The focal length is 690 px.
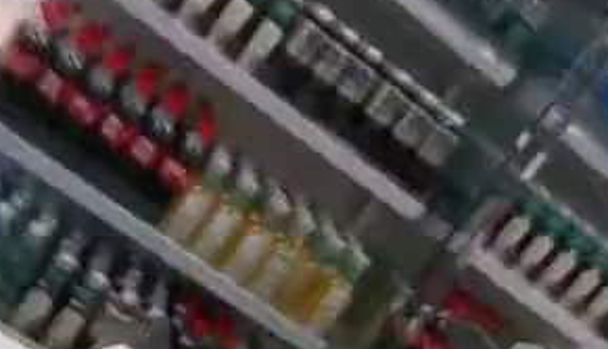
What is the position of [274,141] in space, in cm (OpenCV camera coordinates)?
(-7.5, -8.3, 171.2)

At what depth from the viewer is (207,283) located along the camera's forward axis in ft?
4.56

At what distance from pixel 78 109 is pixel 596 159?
110.9cm

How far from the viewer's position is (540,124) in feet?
4.45

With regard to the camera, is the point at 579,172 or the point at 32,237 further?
the point at 579,172

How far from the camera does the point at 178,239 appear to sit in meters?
1.39

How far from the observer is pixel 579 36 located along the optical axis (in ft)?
4.62

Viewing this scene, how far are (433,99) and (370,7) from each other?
0.29 meters

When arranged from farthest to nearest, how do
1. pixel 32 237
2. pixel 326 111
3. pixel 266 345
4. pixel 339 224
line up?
1. pixel 339 224
2. pixel 266 345
3. pixel 326 111
4. pixel 32 237

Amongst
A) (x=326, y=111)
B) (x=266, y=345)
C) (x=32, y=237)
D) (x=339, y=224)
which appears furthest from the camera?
(x=339, y=224)

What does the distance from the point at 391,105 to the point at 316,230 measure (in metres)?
0.31

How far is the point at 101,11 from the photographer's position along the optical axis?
156.0 cm

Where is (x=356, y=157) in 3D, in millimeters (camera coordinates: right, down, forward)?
(105, -35, 1426)

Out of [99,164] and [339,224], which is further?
[339,224]

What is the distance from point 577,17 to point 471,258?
55.2cm

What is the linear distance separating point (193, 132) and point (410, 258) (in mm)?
511

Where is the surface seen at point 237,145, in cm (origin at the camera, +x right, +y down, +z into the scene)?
(-16.7, -7.2, 169.6)

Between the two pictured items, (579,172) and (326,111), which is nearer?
(326,111)

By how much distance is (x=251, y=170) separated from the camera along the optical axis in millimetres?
1505

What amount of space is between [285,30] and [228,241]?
445mm

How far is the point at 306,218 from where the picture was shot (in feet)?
4.79

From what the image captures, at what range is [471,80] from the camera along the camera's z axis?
1601 mm

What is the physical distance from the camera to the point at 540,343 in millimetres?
1938
